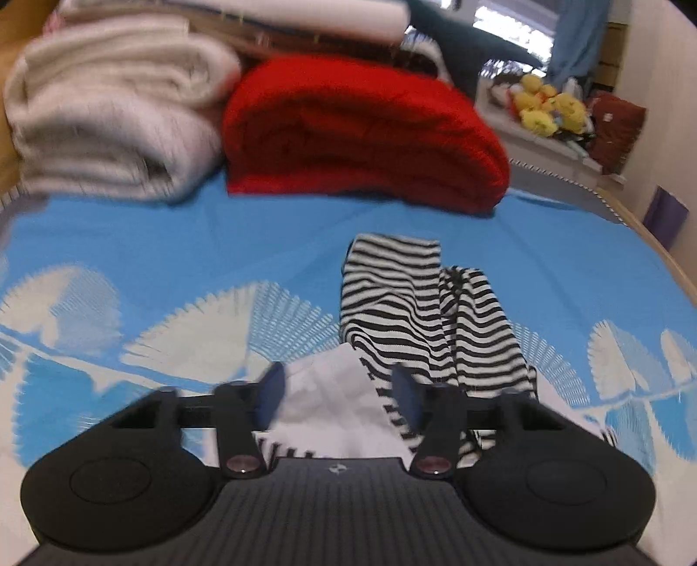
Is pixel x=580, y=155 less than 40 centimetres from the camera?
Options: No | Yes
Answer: No
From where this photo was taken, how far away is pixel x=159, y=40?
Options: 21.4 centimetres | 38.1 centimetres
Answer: 38.1 centimetres
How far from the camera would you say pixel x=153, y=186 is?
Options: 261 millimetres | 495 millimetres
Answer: 495 millimetres
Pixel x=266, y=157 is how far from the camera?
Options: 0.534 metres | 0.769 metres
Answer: 0.534 metres
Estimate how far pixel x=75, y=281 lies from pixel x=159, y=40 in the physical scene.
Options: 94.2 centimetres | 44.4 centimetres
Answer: 44.4 centimetres
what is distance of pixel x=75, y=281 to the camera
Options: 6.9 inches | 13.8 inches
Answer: 13.8 inches
